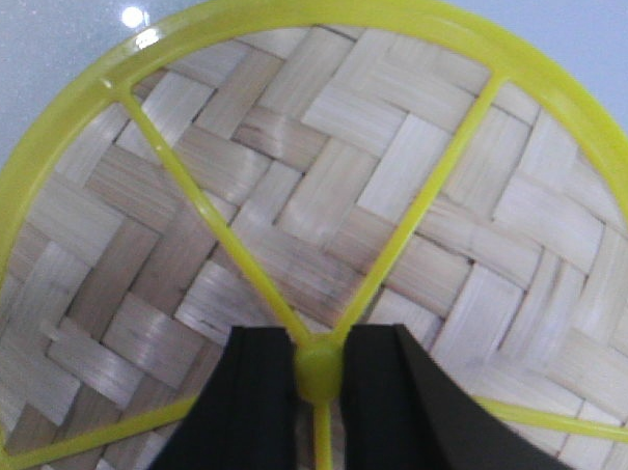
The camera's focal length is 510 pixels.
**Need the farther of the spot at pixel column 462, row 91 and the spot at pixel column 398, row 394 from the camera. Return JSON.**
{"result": "spot at pixel column 462, row 91"}

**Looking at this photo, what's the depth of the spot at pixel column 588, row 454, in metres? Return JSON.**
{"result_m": 0.144}

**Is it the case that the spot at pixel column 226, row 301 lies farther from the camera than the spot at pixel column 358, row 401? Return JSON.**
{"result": true}

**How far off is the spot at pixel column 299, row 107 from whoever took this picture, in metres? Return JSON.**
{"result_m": 0.146}

